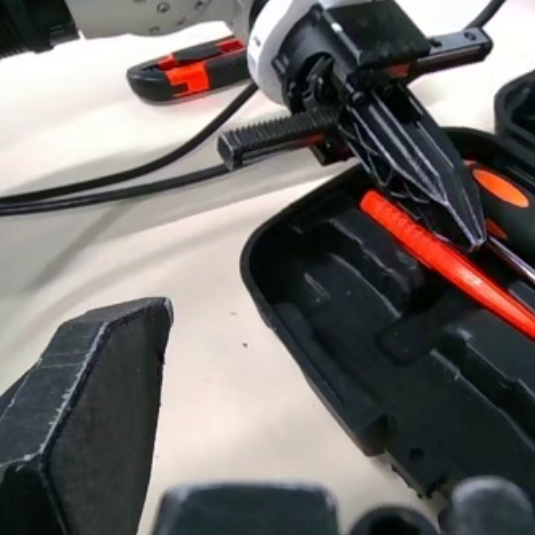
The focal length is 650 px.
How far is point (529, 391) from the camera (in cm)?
21.7
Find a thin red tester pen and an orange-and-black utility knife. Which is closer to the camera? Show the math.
Thin red tester pen: pixel (437, 259), depth ≈ 25.3 cm
Orange-and-black utility knife: pixel (183, 71), depth ≈ 38.4 cm
Comparison: 25.3 < 38.4
Closer to the camera: thin red tester pen
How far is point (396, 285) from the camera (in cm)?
25.7
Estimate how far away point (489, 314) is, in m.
0.239
